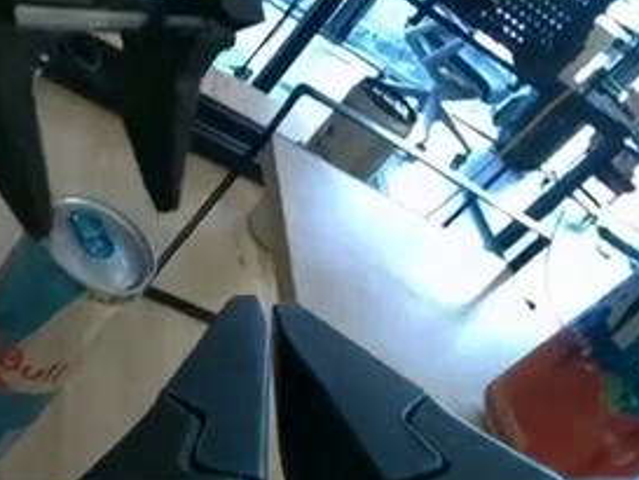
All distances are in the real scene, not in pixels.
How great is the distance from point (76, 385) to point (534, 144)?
3164 mm

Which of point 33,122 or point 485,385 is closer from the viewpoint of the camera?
point 33,122

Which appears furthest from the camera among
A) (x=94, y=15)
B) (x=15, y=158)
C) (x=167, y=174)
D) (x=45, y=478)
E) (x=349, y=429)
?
(x=45, y=478)

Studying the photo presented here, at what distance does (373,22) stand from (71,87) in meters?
3.093

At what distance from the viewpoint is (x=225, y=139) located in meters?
0.683

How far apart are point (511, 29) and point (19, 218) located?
7.988ft

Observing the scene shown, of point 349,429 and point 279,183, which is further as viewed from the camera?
point 279,183

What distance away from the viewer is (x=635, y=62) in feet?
13.148

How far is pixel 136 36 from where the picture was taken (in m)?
0.316

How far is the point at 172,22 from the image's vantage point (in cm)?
31.5

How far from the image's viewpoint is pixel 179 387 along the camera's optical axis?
7.4cm

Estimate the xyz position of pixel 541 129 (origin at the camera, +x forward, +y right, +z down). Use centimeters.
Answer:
(301.4, 83.2, -42.5)

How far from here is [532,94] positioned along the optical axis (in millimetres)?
2838

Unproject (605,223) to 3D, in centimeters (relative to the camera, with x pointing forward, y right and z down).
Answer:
(428.8, 149.8, -9.6)

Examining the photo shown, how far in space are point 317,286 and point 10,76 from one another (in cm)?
17.0

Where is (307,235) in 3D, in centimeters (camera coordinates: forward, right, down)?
(38.4, -0.7, -0.3)

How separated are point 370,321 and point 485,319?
11.3 cm

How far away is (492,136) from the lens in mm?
3703

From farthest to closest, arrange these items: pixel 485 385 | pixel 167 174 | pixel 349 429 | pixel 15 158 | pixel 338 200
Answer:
pixel 338 200, pixel 485 385, pixel 167 174, pixel 15 158, pixel 349 429

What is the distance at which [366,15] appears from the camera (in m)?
3.513

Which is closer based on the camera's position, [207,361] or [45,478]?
[207,361]

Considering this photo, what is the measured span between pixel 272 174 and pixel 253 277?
0.205m

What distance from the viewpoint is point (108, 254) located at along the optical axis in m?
0.291
